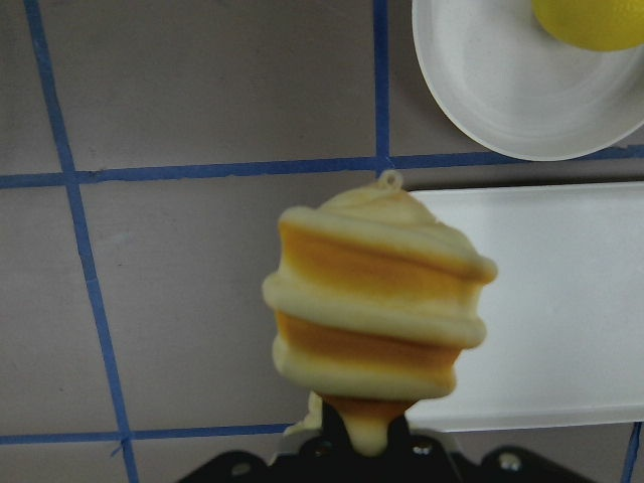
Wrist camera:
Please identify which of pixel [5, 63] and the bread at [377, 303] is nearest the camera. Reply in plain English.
Pixel [5, 63] and the bread at [377, 303] differ in depth, and the closer of them is the bread at [377, 303].
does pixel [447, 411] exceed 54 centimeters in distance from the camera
No.
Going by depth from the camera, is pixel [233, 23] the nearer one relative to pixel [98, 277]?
Yes.
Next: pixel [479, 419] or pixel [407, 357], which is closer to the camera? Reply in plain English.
Out of pixel [479, 419] and pixel [407, 357], closest to the camera is pixel [407, 357].
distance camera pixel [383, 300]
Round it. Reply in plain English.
The camera's distance to pixel [383, 300] comes out to 12 centimeters.
